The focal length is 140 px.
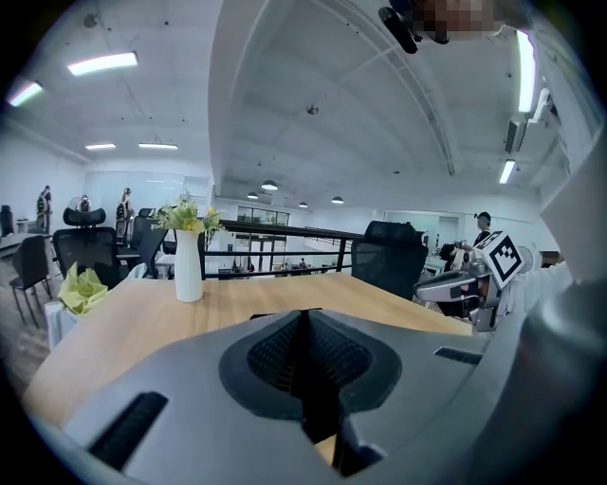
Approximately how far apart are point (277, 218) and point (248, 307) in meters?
6.50

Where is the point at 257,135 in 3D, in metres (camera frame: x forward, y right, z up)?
(3.236, -1.264, 2.832)

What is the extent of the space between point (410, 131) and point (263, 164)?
4.58 metres

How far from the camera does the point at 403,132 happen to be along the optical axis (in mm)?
2396

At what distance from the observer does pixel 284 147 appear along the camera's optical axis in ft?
12.29

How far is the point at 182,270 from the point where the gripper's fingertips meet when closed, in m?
0.47

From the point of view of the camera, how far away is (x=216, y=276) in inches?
38.24

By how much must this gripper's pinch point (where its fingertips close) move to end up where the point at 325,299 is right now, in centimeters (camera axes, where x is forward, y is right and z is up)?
(44.3, 7.8, -18.6)

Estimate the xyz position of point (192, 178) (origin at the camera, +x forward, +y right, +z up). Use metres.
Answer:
(3.682, -3.606, 2.011)

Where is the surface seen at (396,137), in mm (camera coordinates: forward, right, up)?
(2650, 2221, 2496)

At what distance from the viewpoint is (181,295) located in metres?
0.36

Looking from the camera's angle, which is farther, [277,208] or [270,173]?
[277,208]

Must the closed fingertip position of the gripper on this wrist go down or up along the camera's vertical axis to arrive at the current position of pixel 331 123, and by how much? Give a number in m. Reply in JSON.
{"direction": "up", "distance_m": 2.717}

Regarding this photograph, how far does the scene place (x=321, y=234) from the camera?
139.1cm

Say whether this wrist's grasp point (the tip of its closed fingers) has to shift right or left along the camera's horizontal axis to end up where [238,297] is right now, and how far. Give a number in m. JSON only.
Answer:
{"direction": "left", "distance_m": 0.248}

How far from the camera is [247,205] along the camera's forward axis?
244.98 inches

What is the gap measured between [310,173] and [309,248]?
3286 millimetres

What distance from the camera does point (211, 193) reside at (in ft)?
13.75

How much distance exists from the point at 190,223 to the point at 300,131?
3805mm

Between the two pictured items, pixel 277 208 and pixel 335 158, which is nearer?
pixel 335 158

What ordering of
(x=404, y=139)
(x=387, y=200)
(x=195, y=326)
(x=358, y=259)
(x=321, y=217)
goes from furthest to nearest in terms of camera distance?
1. (x=321, y=217)
2. (x=387, y=200)
3. (x=404, y=139)
4. (x=358, y=259)
5. (x=195, y=326)

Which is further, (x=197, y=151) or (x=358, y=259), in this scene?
(x=197, y=151)

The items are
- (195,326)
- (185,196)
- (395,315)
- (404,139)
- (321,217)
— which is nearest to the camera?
(195,326)

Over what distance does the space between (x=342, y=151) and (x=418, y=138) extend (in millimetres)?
2041

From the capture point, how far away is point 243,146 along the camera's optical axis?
12.022 ft

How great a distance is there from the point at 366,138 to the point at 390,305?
155.07 inches

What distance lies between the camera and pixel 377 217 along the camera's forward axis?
206.24 inches
